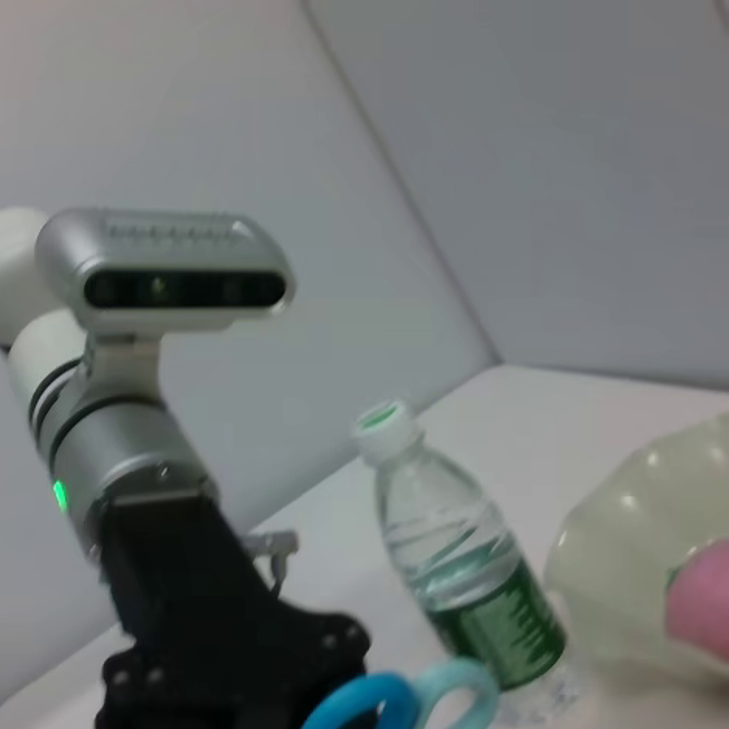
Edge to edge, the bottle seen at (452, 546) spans 0.06m.
